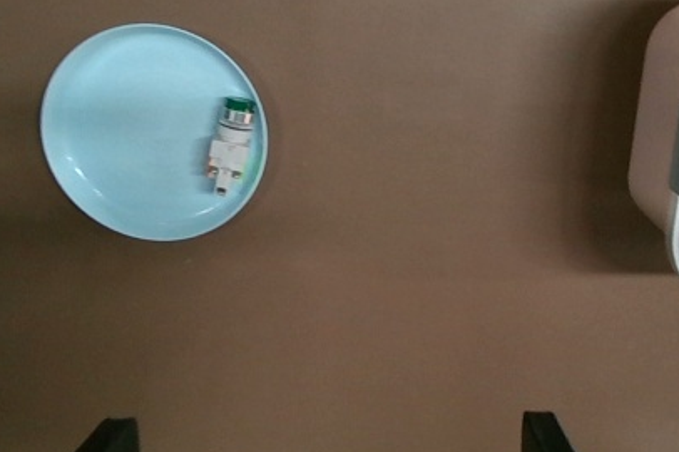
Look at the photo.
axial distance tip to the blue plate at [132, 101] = 38.7cm
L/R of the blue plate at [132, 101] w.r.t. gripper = left
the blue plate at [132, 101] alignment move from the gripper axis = 19.4cm to the left / 9.9cm up
